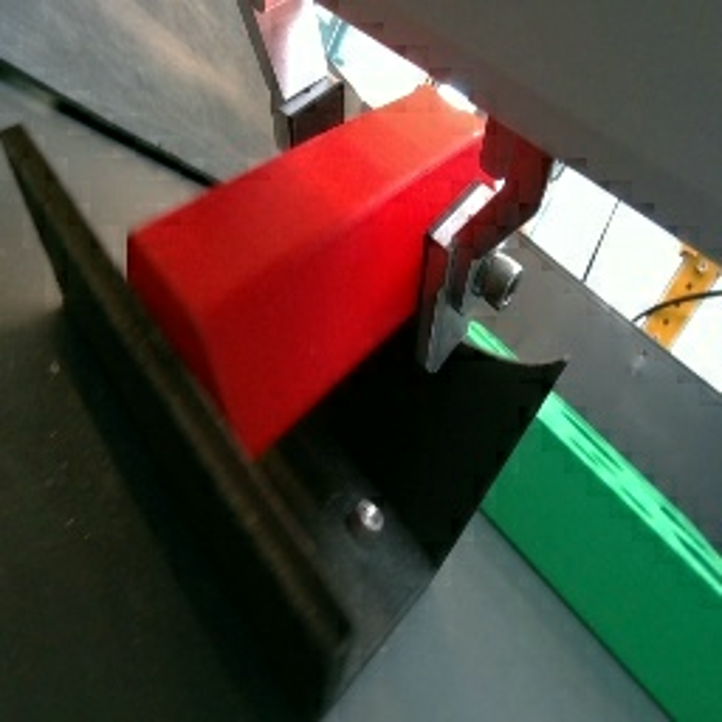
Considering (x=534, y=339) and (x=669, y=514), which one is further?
(x=534, y=339)

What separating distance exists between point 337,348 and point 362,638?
54 mm

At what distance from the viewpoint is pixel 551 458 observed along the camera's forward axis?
22.5 cm

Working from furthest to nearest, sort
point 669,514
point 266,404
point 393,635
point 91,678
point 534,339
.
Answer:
point 534,339
point 669,514
point 393,635
point 266,404
point 91,678

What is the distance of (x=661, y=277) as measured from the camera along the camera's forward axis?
4.780 ft

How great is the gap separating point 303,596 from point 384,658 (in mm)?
69

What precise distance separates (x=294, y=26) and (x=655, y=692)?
0.862 feet

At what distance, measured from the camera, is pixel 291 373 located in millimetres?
99

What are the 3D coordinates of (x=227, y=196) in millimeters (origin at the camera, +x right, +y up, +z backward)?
(-27, 26, -94)

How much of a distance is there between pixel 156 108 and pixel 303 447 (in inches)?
10.32

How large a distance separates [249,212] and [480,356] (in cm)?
8.7

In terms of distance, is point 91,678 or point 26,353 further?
point 26,353

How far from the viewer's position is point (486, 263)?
4.38 inches

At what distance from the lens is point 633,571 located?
211mm

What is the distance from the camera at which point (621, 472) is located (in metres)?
0.301

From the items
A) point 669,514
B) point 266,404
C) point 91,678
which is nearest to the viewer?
point 91,678

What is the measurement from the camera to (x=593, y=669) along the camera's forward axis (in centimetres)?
19.1

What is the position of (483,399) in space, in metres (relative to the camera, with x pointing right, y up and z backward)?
(0.043, -0.009, -0.146)

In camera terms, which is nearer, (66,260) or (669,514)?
(66,260)

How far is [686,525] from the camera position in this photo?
13.18 inches

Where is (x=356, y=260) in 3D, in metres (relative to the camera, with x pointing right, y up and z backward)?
(0.001, 0.017, -0.100)

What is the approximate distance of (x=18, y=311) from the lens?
123 millimetres

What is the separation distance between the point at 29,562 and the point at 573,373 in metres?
0.547
